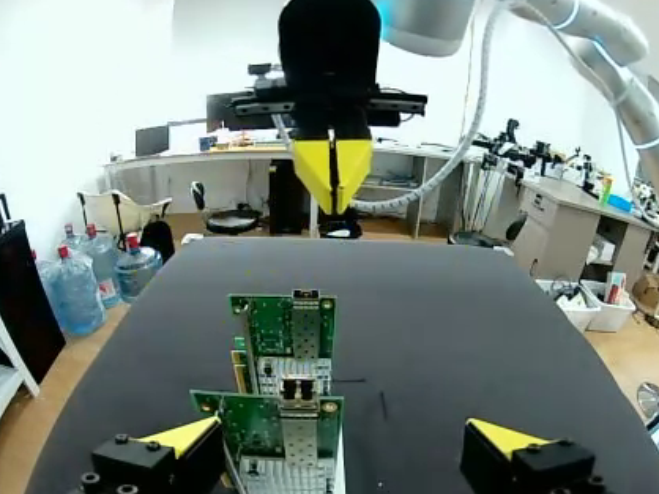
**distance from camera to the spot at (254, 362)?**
~0.21 m

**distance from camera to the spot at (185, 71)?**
~2.55 m

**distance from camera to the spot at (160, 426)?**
~0.25 m

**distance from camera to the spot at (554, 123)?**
~2.45 m

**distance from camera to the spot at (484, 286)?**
~0.52 m

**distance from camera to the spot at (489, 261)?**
~0.61 m

